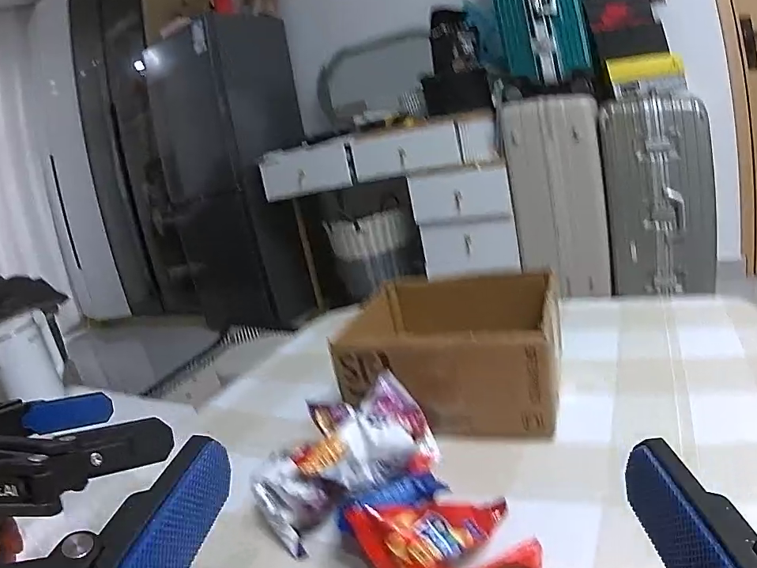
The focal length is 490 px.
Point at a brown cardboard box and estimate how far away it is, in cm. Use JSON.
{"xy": [473, 347], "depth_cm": 39.1}
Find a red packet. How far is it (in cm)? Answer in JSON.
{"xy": [412, 547], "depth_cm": 26.5}
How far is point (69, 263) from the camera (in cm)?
274.6
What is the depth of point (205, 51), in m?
1.696
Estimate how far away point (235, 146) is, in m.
1.838
